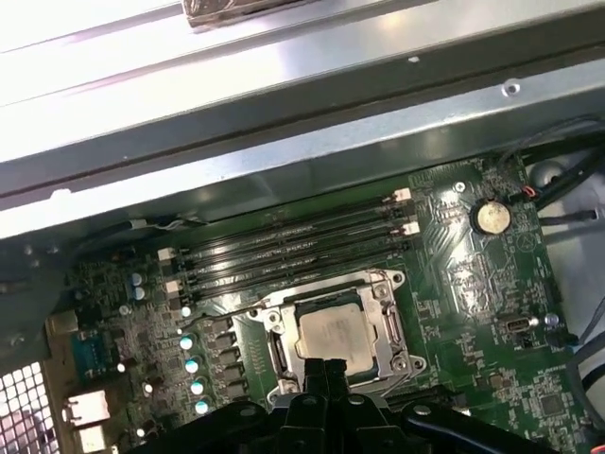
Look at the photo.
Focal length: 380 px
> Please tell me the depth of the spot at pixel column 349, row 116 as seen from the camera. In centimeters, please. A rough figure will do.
Its depth is about 9cm.
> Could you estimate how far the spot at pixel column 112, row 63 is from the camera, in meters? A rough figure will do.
0.27m or so.
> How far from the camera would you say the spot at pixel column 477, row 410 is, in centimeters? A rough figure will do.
It's about 23cm away.
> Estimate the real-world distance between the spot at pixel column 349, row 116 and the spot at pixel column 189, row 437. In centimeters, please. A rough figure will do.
About 9cm, straight-line.
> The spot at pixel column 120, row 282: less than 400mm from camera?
yes
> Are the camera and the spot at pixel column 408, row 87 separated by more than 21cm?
no
